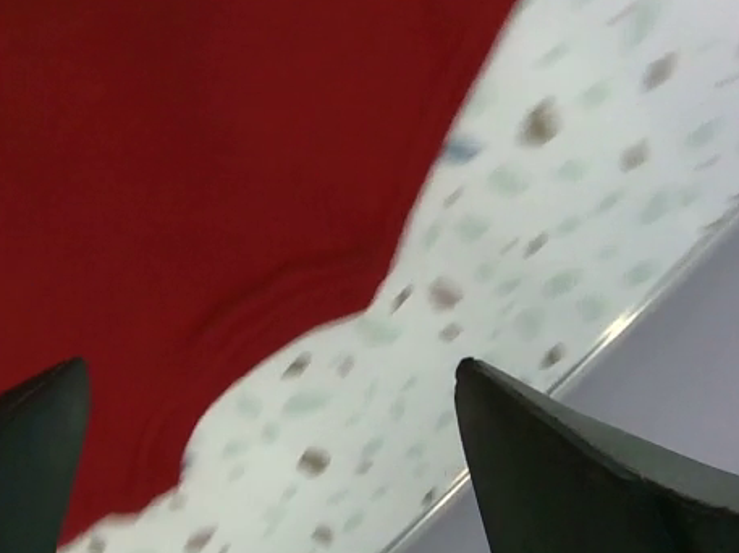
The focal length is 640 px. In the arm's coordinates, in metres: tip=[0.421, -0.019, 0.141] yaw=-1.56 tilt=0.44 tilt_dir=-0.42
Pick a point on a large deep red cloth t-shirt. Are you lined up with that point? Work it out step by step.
Large deep red cloth t-shirt: pixel (125, 133)
Where the gripper would land: (212, 194)
Offset right in the image ≈ -0.033 m
Offset up in the image ≈ 0.026 m
Image right, in the arm's axes = (cos(yaw), sin(yaw)) = (cos(-1.56), sin(-1.56)) = (0.011, -1.000)
Image up, in the arm's axes = (-sin(yaw), cos(yaw)) = (1.000, 0.011)
Move = offset right × image right + offset up × image up = -0.033 × (0.011, -1.000) + 0.026 × (1.000, 0.011) = (0.026, 0.033) m
Goal = tip + move = (0.421, -0.019) + (0.026, 0.033) = (0.447, 0.014) m
Length of the move = √(0.026² + 0.033²) = 0.042 m
Lined up (within 0.02 m)? 0.042 ≥ 0.02, so no
